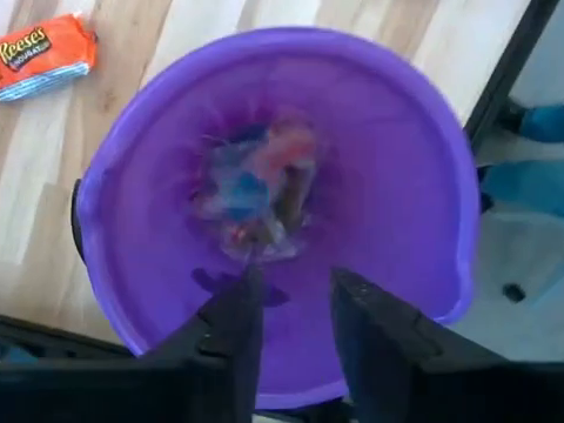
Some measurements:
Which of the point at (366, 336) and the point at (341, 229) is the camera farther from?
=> point at (341, 229)
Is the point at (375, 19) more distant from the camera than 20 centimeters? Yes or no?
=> yes
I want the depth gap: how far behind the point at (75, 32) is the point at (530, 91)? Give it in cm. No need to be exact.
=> 95
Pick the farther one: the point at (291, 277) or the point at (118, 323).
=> point at (291, 277)
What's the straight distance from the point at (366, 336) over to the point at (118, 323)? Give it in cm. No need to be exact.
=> 12
